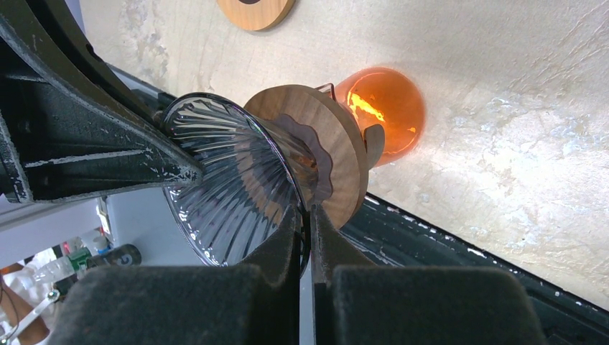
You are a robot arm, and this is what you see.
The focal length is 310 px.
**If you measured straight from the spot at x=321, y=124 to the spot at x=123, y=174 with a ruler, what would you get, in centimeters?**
approx. 11.1 cm

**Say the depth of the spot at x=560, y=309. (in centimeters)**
approx. 26.4 cm

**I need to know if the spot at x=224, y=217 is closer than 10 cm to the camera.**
no

